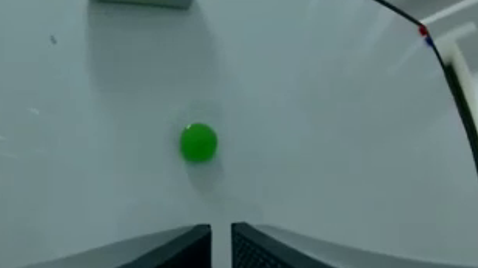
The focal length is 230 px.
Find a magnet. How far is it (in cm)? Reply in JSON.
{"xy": [197, 143], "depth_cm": 17.6}
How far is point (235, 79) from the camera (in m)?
0.22
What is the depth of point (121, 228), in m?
0.14
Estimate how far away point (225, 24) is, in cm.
24.7
